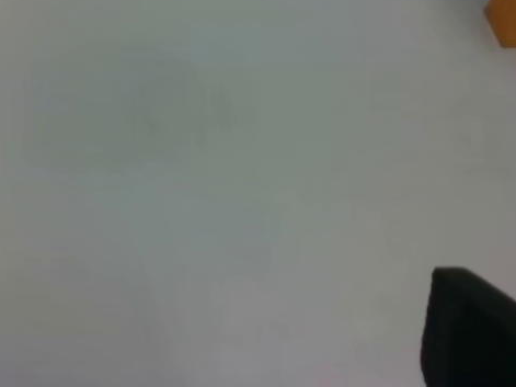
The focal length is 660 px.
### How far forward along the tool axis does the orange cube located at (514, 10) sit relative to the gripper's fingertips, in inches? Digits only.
14.6

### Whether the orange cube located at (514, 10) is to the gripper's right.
yes

